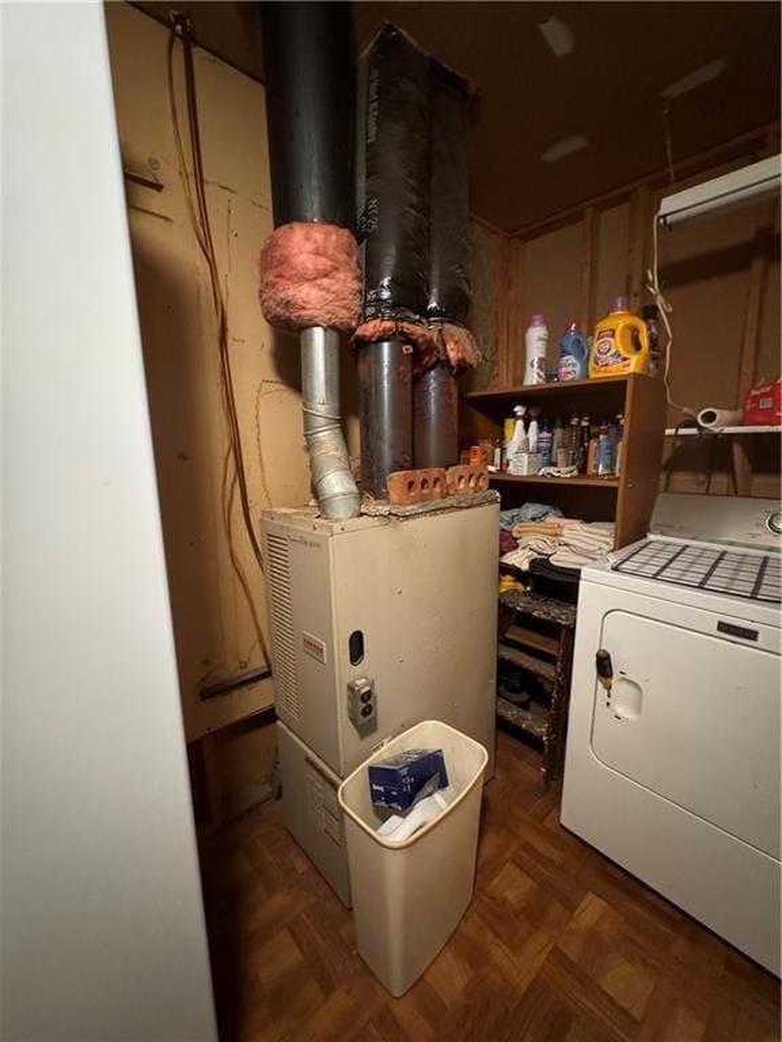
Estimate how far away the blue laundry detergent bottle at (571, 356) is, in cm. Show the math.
Opposite edges: (575, 323), (571, 381)
Actual size ≈ 22.8 cm
Apparent size = sqrt((575 - 571)^2 + (381 - 323)^2) = 58 px
Focal length ≈ 390 px
Depth = focal length * actual size / apparent size = 390 * 22.8 / 58 = 153.3 cm
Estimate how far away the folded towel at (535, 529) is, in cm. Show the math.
Opposite edges: (512, 531), (563, 526)
Actual size ≈ 22.6 cm
Apparent size = sqrt((563 - 512)^2 + (531 - 526)^2) = 51 px
Depth = focal length * actual size / apparent size = 390 * 22.6 / 51 = 172.8 cm
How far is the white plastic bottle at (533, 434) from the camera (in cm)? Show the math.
Opposite edges: (532, 411), (532, 453)
Actual size ≈ 18.9 cm
Apparent size = 453 - 411 = 42 px
Depth = focal length * actual size / apparent size = 390 * 18.9 / 42 = 175.5 cm
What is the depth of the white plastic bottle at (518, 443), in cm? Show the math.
Opposite edges: (519, 405), (516, 473)
Actual size ≈ 31.4 cm
Apparent size = sqrt((519 - 516)^2 + (473 - 405)^2) = 68 px
Depth = focal length * actual size / apparent size = 390 * 31.4 / 68 = 180.1 cm
